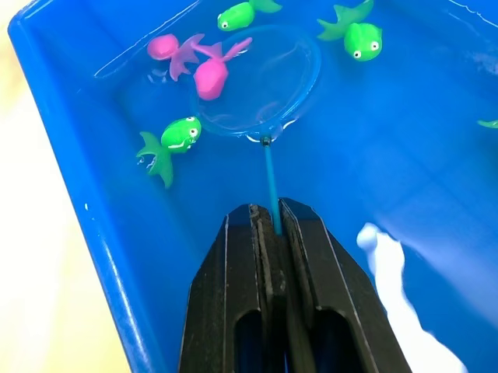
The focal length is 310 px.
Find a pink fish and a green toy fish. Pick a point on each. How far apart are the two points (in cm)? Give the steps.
Pink fish: at (163, 47), depth ~ 18.6 cm
Green toy fish: at (362, 36), depth ~ 14.5 cm
Difference across the image ~ 10.8 cm
Depth difference = 18.6 - 14.5 = 4.1 cm
Total distance = sqrt(difference across the image**2 + depth difference**2) = sqrt(10.8**2 + 4.1**2) = 11.6 cm
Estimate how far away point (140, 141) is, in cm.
16.5
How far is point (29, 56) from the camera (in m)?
0.14
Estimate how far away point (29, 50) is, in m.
0.14
